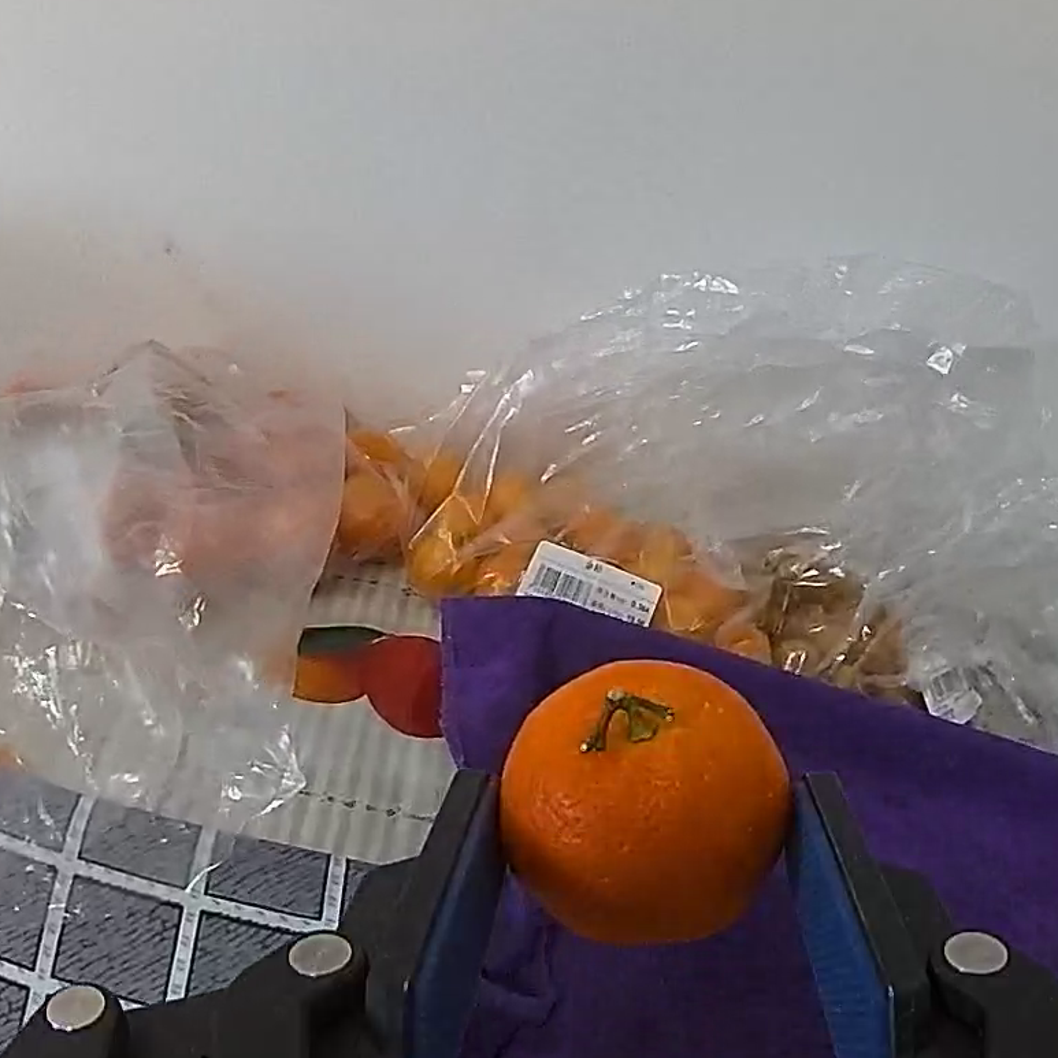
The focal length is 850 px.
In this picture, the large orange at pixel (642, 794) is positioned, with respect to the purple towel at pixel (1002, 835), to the left.
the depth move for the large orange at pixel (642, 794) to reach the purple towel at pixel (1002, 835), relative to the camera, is farther
